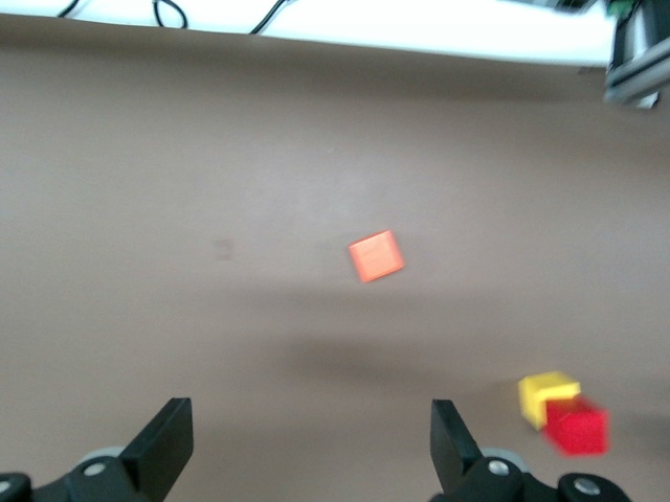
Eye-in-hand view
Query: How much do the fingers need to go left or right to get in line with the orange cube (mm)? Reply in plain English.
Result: In the left-right direction, the orange cube is displaced from the claw by 56 millimetres to the right.
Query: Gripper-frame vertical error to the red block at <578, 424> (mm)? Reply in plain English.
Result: In the gripper frame, the vertical correction needed to align with the red block at <578, 424> is 159 millimetres down.
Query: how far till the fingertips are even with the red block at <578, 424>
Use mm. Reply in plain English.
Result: The approach-axis offset between the TCP and the red block at <578, 424> is 289 millimetres.
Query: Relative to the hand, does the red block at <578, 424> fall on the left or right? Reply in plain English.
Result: To center on the red block at <578, 424>, the arm must translate right.
